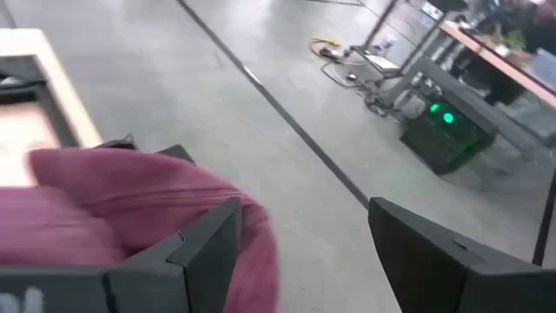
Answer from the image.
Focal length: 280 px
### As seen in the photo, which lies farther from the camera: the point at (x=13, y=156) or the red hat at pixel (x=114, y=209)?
The point at (x=13, y=156).

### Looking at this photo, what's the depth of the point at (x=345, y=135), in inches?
About 84.7in.

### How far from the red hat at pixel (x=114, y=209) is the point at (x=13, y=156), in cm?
About 27.5cm.

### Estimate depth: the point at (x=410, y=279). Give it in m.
About 0.079m.

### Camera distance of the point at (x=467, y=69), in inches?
About 86.7in.

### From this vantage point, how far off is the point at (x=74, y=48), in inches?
About 66.9in.

